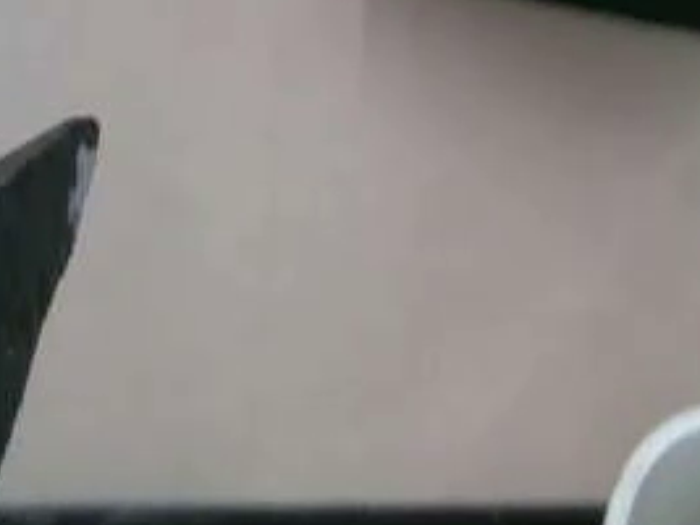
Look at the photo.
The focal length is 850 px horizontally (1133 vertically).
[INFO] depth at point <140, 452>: 0.66 m
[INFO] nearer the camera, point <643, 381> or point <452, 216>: point <452, 216>
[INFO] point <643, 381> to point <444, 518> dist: 0.18 m
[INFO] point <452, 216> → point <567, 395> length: 0.17 m
